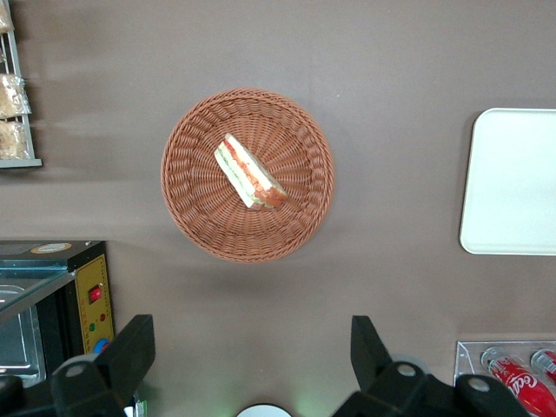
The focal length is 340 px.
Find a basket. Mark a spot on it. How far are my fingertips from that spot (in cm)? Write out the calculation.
Where the fingertips would meet: at (255, 320), depth ≈ 16.3 cm
Basket: at (187, 200), depth ≈ 60.6 cm
Forward = object depth - fingertip depth = 60.6 - 16.3 = 44.3 cm
Right of the fingertips ≈ -15.6 cm
Down from the fingertips ≈ -7.5 cm
Straight-line distance = √(forward² + right² + down²) = √(44.3² + (-15.6)² + (-7.5)²) = 47.6 cm
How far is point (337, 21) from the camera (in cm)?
56.9
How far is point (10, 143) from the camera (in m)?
0.574
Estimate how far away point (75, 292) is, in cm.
54.5
